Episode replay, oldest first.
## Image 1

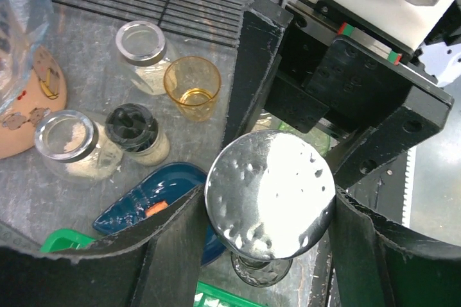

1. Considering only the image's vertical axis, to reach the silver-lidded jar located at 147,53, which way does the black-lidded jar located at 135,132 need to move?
up
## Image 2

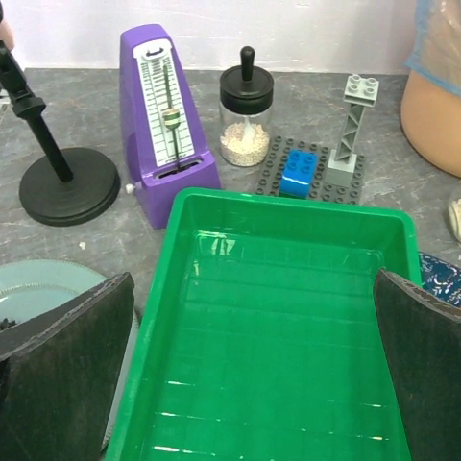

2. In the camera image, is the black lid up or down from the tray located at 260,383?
up
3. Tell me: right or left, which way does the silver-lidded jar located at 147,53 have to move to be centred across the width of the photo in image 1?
right
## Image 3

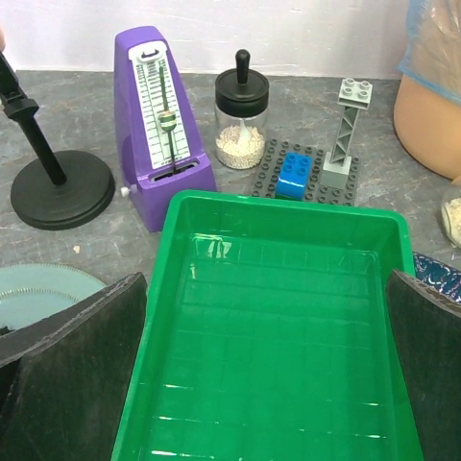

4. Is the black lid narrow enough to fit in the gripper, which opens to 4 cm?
no
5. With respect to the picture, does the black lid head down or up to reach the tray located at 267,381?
down
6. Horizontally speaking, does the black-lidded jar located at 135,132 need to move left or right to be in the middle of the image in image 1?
right
